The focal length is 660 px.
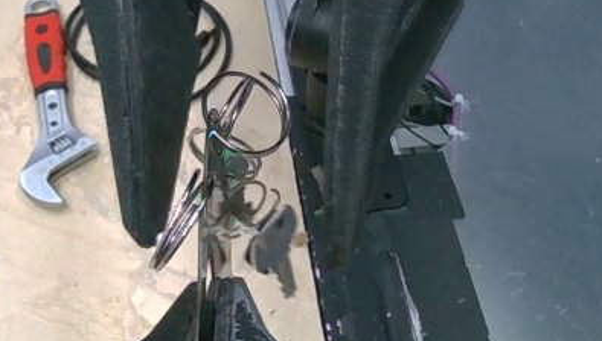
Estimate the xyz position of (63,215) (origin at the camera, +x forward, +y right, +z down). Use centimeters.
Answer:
(50.2, -18.7, 3.5)

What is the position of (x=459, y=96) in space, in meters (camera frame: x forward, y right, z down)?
(0.592, 0.139, -0.065)

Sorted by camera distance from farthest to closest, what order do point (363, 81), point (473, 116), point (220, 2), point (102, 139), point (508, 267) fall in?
1. point (220, 2)
2. point (473, 116)
3. point (102, 139)
4. point (508, 267)
5. point (363, 81)

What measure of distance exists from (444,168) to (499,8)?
0.222 metres

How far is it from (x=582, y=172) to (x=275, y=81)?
26.9 centimetres

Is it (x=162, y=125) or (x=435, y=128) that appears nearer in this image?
(x=162, y=125)

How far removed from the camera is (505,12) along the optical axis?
671 millimetres

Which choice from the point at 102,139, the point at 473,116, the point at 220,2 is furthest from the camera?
the point at 220,2

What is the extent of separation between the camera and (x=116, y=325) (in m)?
0.453

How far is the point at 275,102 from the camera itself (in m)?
0.584

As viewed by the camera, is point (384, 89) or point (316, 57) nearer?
point (384, 89)

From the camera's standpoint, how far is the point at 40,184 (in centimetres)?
50.0

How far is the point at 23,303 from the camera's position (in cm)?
45.5

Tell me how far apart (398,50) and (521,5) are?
1.966 ft

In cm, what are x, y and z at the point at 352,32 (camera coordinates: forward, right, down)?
(11.2, 0.8, -2.3)

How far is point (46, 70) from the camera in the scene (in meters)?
0.572

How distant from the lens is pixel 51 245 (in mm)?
485

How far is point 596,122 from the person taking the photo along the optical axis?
23.22 inches

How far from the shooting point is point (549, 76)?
24.44 inches

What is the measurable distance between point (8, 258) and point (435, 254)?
1.052 ft

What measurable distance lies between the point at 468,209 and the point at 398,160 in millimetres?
68

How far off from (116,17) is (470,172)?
0.463 m

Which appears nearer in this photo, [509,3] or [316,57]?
[316,57]
